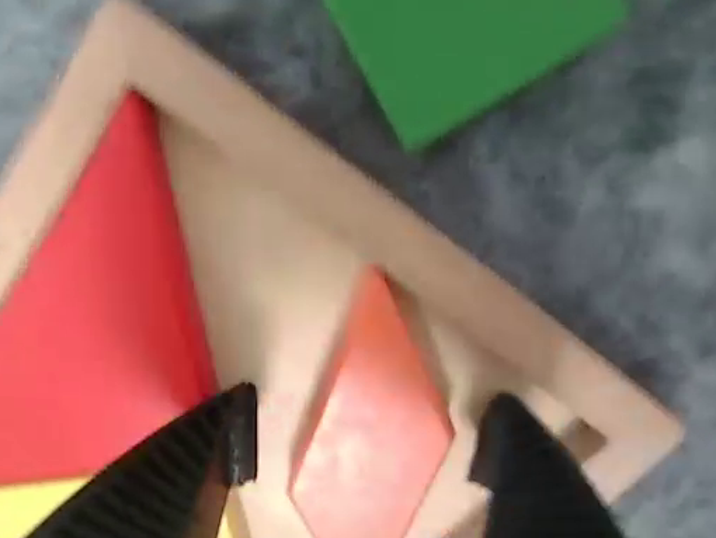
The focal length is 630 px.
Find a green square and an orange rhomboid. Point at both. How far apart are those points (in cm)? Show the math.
Green square: pixel (465, 30), depth ≈ 9.3 cm
Orange rhomboid: pixel (375, 451), depth ≈ 12.3 cm
Gap in the image plane ≈ 7.0 cm
Depth gap = 12.3 − 9.3 = 3.0 cm
Distance = √(gap in the image plane² + depth gap²) = √(7.0² + 3.0²) = 7.6 cm
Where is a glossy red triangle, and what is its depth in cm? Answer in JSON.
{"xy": [73, 333], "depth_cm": 12.2}
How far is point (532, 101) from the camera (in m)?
0.103
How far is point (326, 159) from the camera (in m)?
0.104
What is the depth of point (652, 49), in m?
0.098
